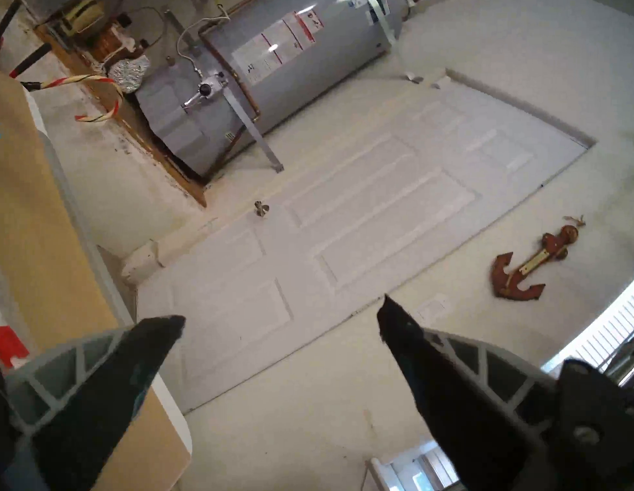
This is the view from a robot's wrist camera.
How far away from the viewer does the spot at (x=296, y=445) sit? -> 34.1 inches
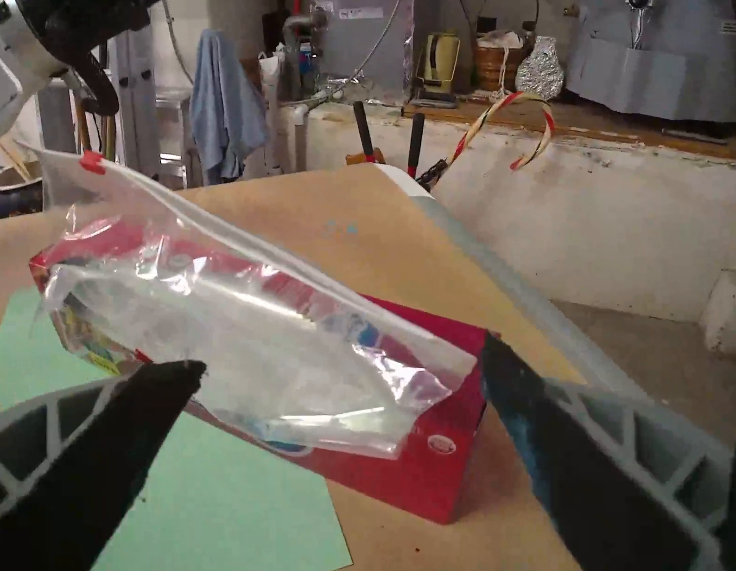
How far away from the viewer does the spot at (x=698, y=217) sit? -> 50.3 inches
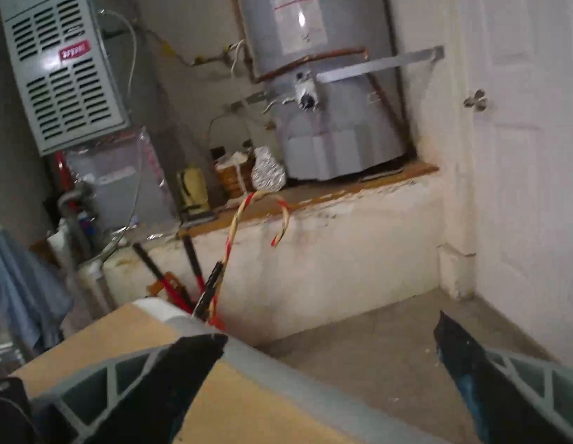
How far away from the viewer does the spot at (x=102, y=2) sit? -> 46.9 inches
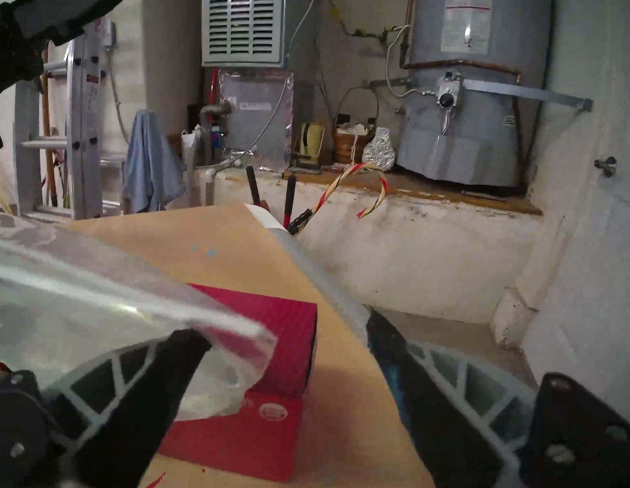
How far away from the viewer does the spot at (x=377, y=168) sit? -> 47.7 inches
